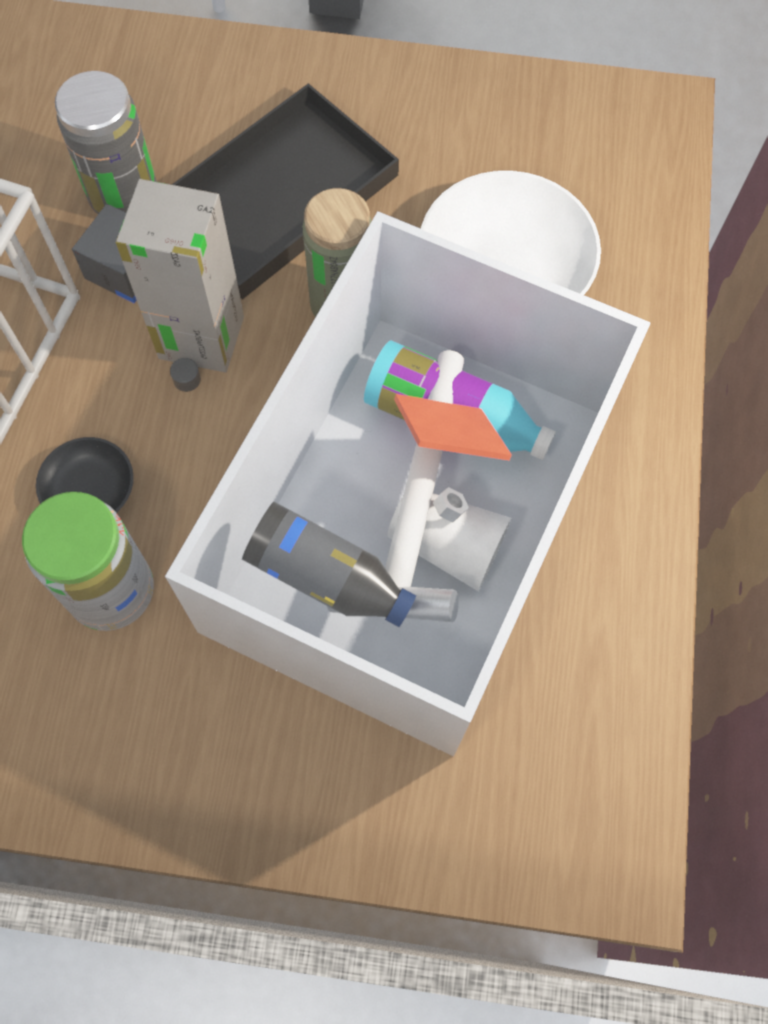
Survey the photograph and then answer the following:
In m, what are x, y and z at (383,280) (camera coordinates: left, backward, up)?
(0.000, -1.048, 0.224)

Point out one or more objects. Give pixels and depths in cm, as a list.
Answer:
- jar [88, 560]: 86.5 cm
- tile [451, 427]: 95.1 cm

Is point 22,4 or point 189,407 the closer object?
point 189,407

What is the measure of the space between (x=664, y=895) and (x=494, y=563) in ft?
1.07

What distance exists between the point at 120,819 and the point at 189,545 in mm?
267

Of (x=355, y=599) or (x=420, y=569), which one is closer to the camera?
(x=355, y=599)

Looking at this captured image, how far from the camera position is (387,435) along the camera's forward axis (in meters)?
1.07

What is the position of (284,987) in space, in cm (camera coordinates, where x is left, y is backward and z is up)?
(15.2, -165.7, -72.8)

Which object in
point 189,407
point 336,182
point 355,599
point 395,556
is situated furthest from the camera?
point 336,182

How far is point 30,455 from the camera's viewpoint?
106.3cm

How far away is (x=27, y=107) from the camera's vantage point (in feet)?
3.99

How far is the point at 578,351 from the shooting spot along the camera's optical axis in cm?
100.3

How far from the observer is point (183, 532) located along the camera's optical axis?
103.6 cm

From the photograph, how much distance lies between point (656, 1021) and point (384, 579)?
1.213ft

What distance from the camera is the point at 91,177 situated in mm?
1093

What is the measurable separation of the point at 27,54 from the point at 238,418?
1.749 ft

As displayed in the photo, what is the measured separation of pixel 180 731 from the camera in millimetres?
968

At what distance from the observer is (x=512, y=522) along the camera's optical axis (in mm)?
1040
